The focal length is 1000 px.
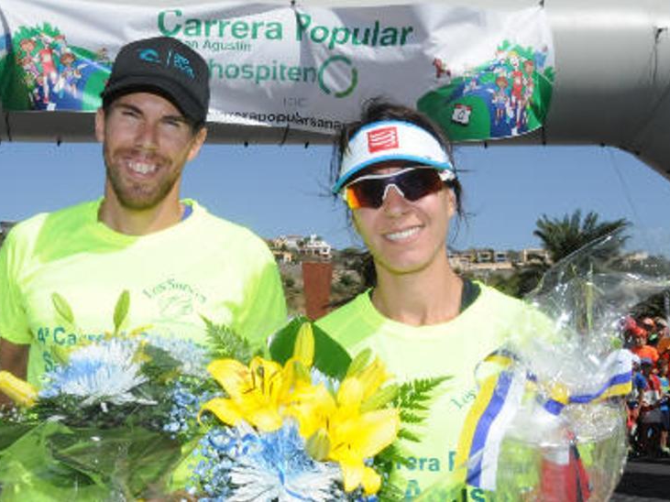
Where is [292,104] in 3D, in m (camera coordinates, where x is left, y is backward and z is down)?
(0.31, -7.31, -1.07)

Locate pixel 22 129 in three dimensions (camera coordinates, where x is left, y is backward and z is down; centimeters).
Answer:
(230, -723, -89)

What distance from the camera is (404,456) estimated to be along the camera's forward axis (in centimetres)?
187

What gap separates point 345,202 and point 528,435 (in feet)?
2.41

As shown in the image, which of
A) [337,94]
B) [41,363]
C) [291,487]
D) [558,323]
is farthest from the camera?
[337,94]

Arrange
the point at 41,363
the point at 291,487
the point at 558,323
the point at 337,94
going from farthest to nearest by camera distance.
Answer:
the point at 337,94 > the point at 41,363 > the point at 558,323 > the point at 291,487

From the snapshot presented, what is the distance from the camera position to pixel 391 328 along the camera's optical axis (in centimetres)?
215

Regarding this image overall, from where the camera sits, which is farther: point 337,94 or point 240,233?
point 337,94

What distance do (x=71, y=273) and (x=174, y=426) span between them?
90cm

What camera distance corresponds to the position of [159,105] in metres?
2.39

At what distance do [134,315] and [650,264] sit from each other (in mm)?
1144

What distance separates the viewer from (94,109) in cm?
699

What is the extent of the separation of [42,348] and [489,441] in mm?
1168

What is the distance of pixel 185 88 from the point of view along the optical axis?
7.87ft

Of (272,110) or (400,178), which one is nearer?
(400,178)

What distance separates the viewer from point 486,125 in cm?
738

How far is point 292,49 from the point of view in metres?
7.19

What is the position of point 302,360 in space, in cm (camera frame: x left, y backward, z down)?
(6, -171, 19)

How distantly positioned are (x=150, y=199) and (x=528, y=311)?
3.19 ft

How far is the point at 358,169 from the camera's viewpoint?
2097 millimetres

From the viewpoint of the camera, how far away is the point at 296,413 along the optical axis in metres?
1.61

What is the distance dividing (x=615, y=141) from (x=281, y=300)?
18.7ft

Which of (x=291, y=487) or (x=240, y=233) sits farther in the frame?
(x=240, y=233)
